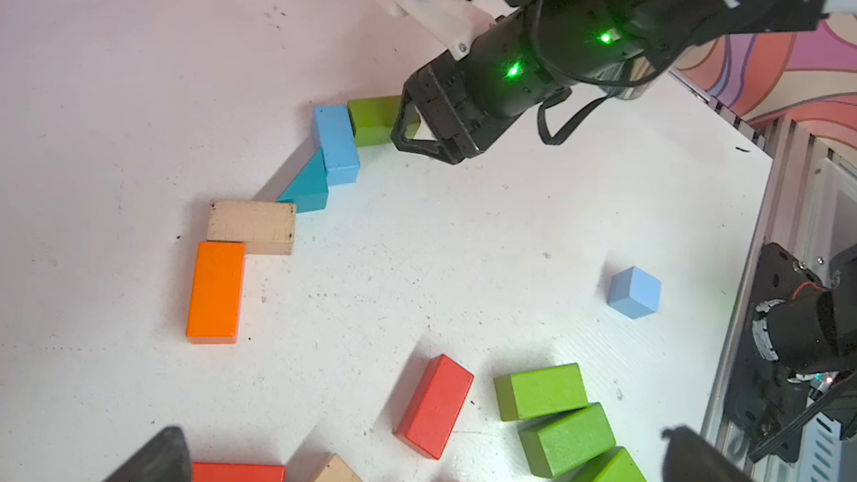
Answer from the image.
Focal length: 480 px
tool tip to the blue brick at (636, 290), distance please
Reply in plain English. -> The straight-line distance between the gripper tips and the blue brick at (636, 290) is 14.4 inches.
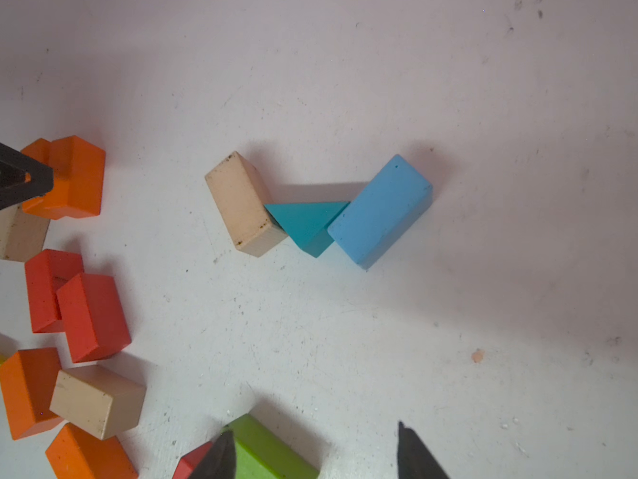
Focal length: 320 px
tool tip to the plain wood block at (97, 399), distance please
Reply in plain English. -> The straight-line distance between the gripper tips and the plain wood block at (97, 399) is 8.3 inches.
